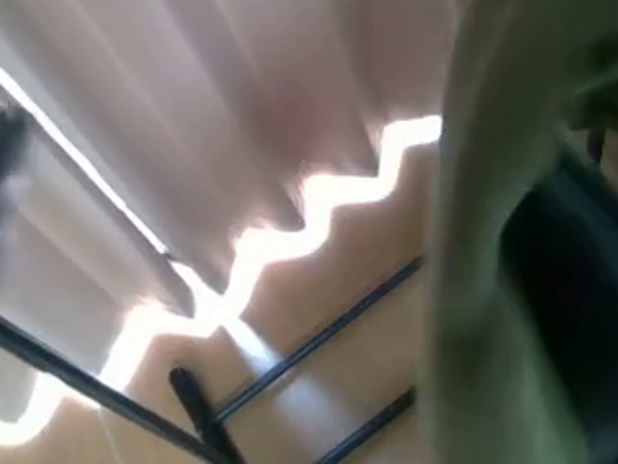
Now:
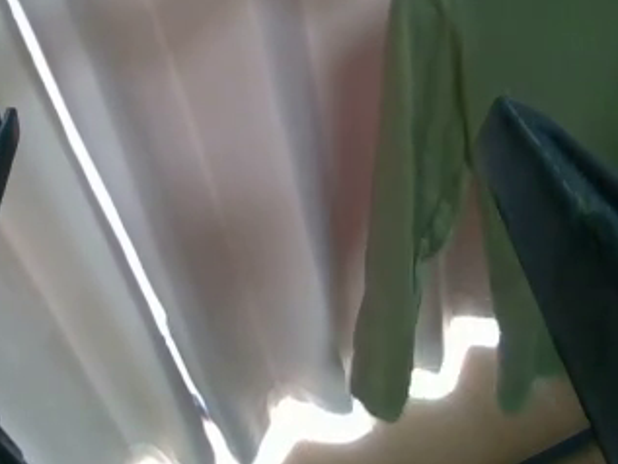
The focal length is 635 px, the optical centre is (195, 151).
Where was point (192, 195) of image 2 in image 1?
[89, 59]
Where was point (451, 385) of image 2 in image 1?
[391, 184]
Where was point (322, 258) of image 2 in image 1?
[234, 92]
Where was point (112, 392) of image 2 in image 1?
[84, 257]
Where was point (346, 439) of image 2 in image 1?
[306, 251]
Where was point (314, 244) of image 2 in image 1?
[222, 80]
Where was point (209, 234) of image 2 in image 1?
[120, 92]
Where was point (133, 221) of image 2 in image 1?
[41, 93]
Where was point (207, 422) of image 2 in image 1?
[179, 265]
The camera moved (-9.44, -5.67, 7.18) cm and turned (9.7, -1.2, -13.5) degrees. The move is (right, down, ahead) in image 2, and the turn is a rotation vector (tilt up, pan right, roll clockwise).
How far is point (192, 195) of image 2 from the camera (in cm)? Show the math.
Match in image 1: (89, 59)
Lens distortion: small
Without the rotation = (89, 59) rotated by (-9.7, 1.2, 13.5) degrees = (115, 146)
Disparity in x = 115 - 192 = -77 px
Pixels from centre = 115 - 195 = -80 px
Depth = (focal length · move right - pixels from centre · move ahead) / disparity = (635 · (-9.44) - (-80) · 7.18) / (-77) = (-5994.4 - (-574.4)) / (-77) = -5420 / (-77) = 70.4 cm
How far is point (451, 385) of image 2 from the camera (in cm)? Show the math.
Match in image 1: (391, 184)
Lens distortion: small
Without the rotation = (391, 184) rotated by (-9.7, 1.2, 13.5) degrees = (385, 342)
Disparity in x = 385 - 451 = -66 px
Pixels from centre = 385 - 195 = 190 px
Depth = (focal length · move right - pixels from centre · move ahead) / disparity = (635 · (-9.44) - 190 · 7.18) / (-66) = (-5994.4 - 1364.2) / (-66) = -7358.6 / (-66) = 111.5 cm
